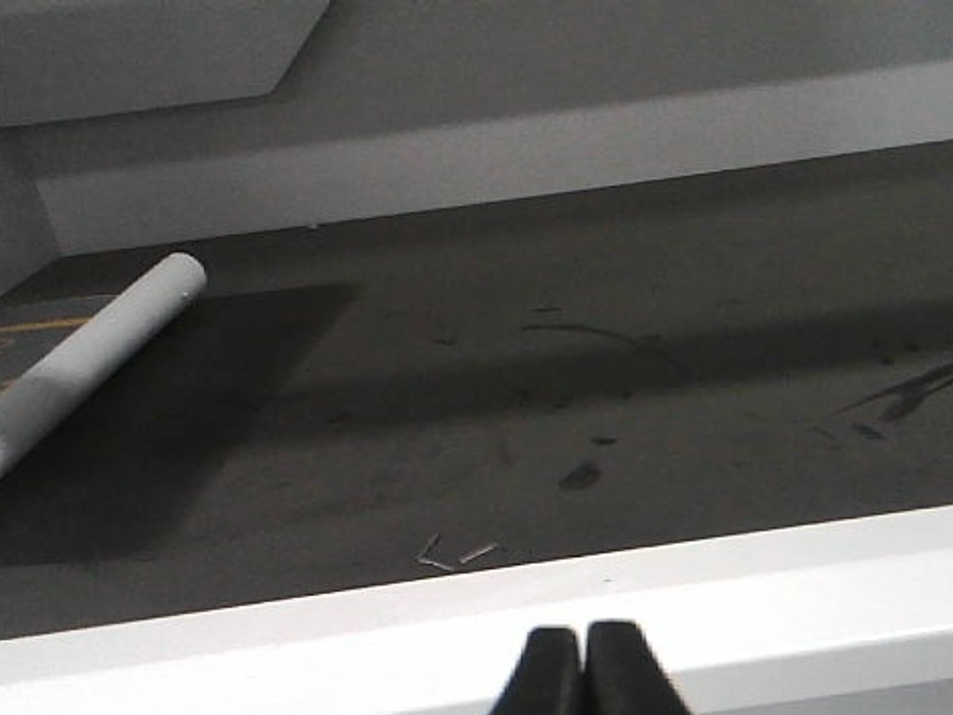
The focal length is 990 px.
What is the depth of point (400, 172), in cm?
99.3
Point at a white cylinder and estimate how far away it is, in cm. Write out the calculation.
Position in the image: (13, 423)
Edges: (46, 354), (86, 397)
Span in the image = √((86 - 46)² + (397 - 354)²) = 59 px
Actual span ≈ 3.3 cm
Depth = focal length × actual span / span in the image = 990 × 3.3 / 59 = 55.4 cm
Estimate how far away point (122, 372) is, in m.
0.646
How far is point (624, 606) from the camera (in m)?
0.328
